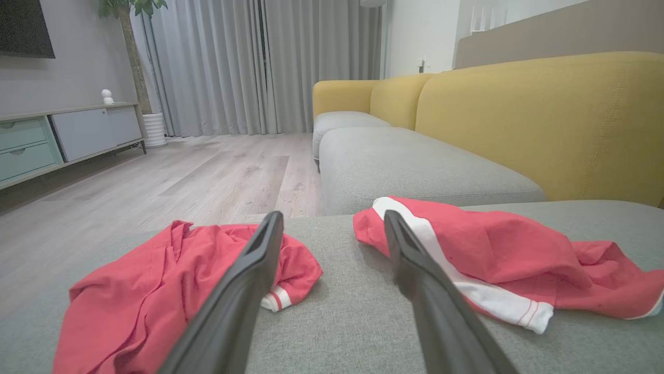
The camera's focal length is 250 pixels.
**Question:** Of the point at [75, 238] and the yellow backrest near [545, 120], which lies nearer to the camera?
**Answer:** The yellow backrest near [545, 120].

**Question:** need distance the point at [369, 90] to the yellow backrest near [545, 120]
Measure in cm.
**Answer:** Around 209.8 centimetres.

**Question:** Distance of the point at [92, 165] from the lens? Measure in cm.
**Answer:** Around 212.6 centimetres.

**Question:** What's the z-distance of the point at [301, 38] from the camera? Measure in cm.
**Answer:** Around 312.9 centimetres.

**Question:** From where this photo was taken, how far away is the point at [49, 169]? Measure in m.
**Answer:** Around 1.470 metres.

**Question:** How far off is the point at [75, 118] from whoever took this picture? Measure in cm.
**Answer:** Around 165.7 centimetres.

